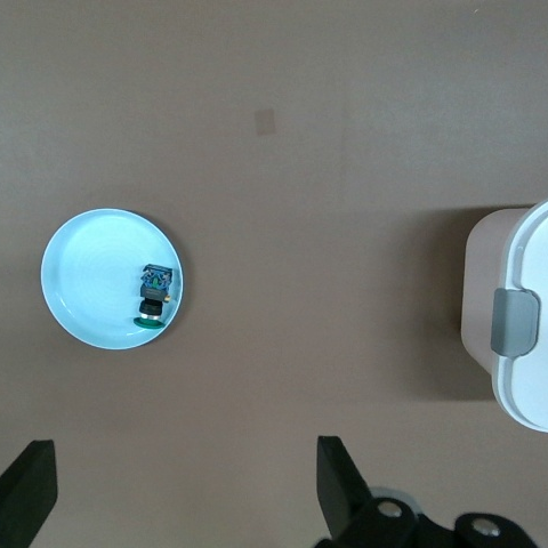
How far left/right must the TCP travel to sit in line with the box located at 539,331?
312 mm right
distance from camera to the box located at 539,331?
411 mm
